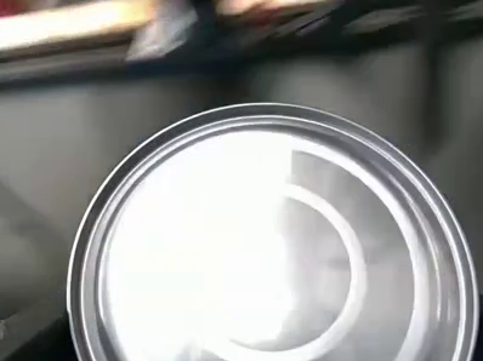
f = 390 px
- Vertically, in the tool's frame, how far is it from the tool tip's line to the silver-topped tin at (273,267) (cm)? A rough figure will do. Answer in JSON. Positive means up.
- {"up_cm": 1}
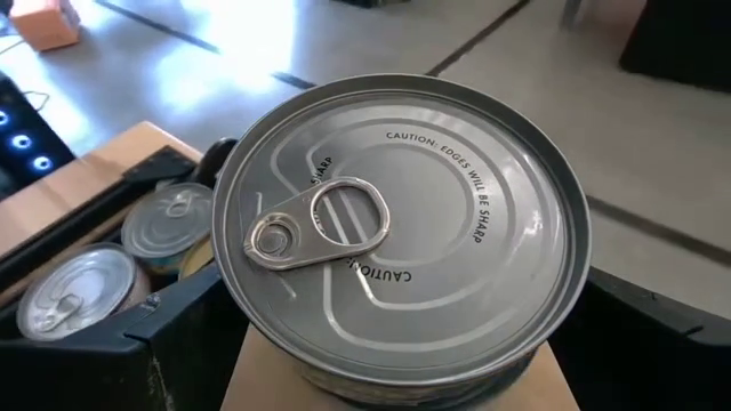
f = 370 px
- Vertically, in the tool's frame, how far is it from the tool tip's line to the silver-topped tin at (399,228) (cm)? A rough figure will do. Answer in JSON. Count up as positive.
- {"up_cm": 2}
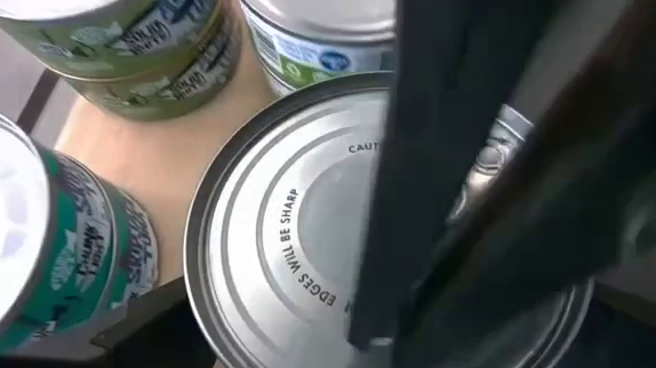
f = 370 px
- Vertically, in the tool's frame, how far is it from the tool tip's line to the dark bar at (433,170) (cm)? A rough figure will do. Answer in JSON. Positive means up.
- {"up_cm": 4}
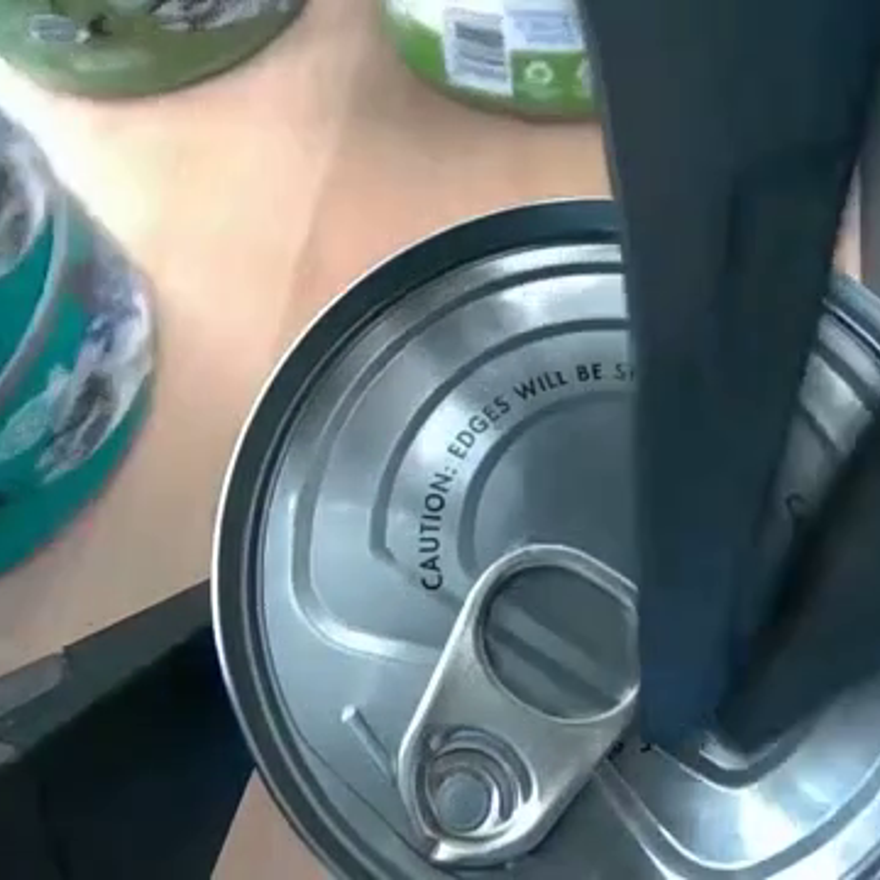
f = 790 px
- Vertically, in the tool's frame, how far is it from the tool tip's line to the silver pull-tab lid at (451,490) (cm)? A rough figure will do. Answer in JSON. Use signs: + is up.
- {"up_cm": 2}
